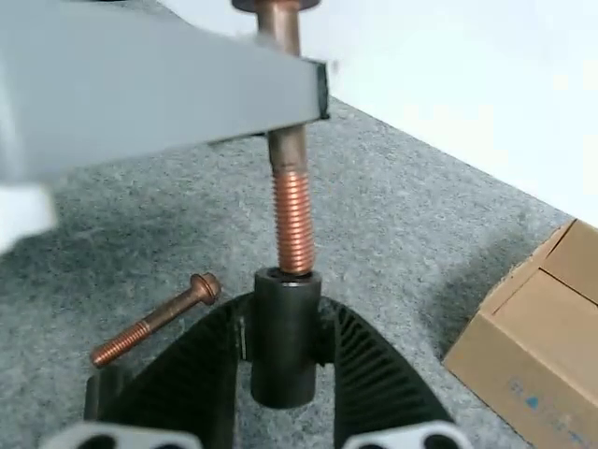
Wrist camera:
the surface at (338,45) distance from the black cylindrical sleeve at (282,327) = 469 mm
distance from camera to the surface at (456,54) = 436 mm
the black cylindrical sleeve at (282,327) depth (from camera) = 111 mm
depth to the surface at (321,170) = 396 mm
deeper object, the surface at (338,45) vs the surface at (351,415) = the surface at (338,45)
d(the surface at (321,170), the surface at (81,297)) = 230 mm
